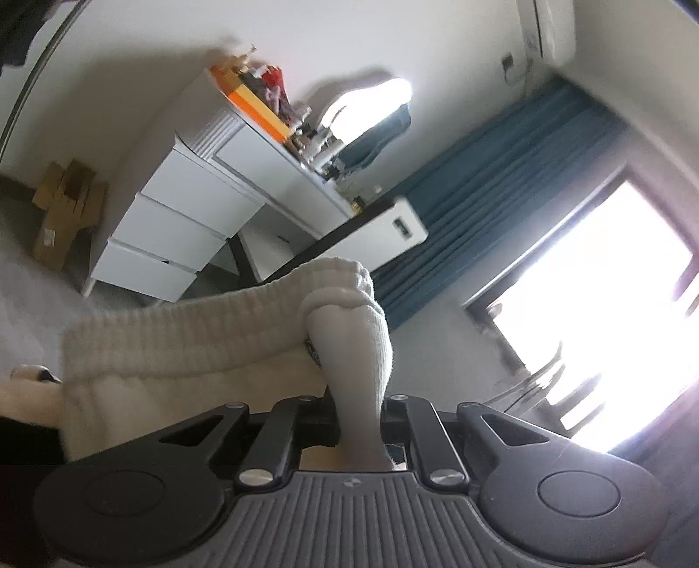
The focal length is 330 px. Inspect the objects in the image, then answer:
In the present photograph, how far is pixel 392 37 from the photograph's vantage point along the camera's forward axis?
3.468 ft

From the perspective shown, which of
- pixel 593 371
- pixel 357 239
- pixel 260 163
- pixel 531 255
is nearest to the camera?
pixel 260 163

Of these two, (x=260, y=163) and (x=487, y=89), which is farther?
(x=487, y=89)

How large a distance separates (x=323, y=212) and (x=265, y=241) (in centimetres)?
35.5

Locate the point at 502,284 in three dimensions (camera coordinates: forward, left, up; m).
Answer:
(1.683, -0.826, 0.120)

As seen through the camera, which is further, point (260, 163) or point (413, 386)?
point (413, 386)

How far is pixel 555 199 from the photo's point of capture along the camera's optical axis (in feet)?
4.984

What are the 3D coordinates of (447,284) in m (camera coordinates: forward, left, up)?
(1.686, -0.502, 0.115)

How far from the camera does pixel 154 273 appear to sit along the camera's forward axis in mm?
973

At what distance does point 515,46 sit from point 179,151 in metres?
1.849

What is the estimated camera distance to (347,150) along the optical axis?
147.2 cm

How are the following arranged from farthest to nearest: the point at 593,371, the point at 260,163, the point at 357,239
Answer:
1. the point at 593,371
2. the point at 357,239
3. the point at 260,163

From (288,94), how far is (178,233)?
2.356ft

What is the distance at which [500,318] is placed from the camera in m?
1.684

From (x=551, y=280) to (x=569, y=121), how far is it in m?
1.046

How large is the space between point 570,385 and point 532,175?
1.170m

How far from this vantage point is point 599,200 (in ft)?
4.859

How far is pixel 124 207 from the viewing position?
779mm

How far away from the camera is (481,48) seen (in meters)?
1.230

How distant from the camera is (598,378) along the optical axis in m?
1.349

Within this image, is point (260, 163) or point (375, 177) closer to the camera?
point (260, 163)

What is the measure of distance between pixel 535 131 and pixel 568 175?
1.185ft

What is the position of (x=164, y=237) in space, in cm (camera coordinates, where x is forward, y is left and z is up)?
(89.6, 58.7, 21.3)
